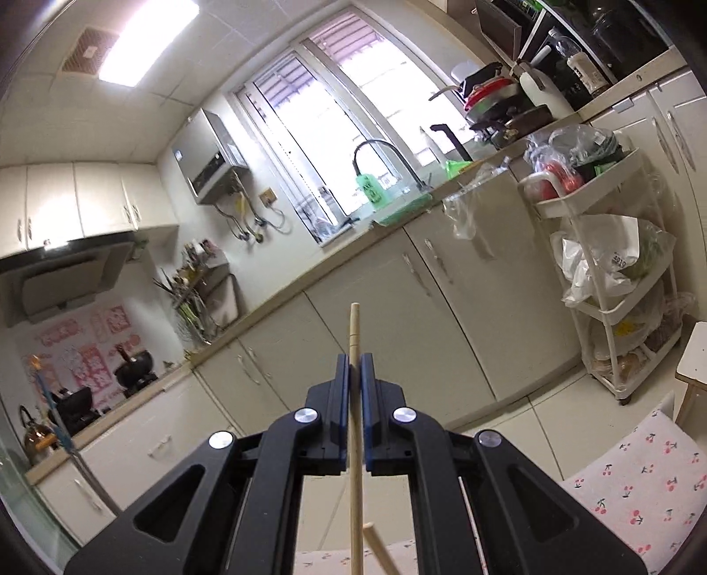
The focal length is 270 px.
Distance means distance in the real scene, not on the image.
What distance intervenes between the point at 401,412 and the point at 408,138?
4.978ft

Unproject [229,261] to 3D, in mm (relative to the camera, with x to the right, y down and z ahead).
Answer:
(-795, -221, 1568)

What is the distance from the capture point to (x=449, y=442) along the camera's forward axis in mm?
64

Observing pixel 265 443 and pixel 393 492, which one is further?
pixel 393 492

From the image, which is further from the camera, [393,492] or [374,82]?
[374,82]

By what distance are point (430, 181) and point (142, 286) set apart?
78.41 inches

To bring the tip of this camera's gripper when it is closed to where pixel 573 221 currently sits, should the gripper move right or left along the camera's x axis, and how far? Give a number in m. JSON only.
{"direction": "right", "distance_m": 0.467}

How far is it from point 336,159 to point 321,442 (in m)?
1.59

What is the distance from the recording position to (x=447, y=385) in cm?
85.1

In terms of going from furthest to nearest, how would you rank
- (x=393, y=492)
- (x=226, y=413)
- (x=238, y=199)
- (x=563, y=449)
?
(x=238, y=199), (x=226, y=413), (x=393, y=492), (x=563, y=449)

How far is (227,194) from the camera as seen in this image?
1.44 metres

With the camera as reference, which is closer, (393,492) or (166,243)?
(393,492)

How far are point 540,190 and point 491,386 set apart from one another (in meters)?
0.64

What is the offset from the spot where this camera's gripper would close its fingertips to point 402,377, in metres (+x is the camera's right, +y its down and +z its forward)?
(0.157, 0.238, 0.751)

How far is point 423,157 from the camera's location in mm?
1279

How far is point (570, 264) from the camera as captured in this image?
1.645ft

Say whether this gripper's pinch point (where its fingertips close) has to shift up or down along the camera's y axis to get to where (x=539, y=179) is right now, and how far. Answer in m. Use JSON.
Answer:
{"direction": "up", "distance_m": 0.298}

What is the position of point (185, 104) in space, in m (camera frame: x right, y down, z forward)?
(-1.187, -1.333, 1.251)

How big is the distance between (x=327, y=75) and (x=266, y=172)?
748mm

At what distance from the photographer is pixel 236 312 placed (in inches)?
59.29

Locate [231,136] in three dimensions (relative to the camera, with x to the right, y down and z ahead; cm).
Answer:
(-78.1, -100.5, 135.9)

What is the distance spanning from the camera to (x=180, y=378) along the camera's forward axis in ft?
3.37

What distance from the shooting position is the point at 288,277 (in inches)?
58.97

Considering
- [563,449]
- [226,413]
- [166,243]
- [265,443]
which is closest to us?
[265,443]

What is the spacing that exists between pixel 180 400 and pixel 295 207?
44.84 inches

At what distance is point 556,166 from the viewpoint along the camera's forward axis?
44.2cm

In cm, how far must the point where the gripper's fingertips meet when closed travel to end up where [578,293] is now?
63.9
